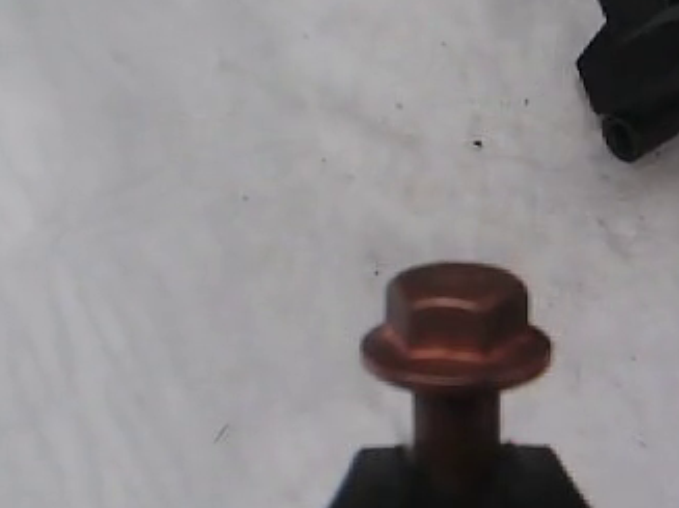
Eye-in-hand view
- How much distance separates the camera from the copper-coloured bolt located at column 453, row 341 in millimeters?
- 98 mm
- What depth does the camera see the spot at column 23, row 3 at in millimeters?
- 316 mm
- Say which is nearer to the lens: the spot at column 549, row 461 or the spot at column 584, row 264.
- the spot at column 549, row 461
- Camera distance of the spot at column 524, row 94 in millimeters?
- 338 mm
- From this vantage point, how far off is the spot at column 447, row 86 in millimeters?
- 334 mm
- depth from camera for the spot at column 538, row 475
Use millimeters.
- 104 mm
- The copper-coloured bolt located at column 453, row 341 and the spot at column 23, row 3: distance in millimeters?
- 256 mm
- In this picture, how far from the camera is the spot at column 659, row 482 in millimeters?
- 309 mm
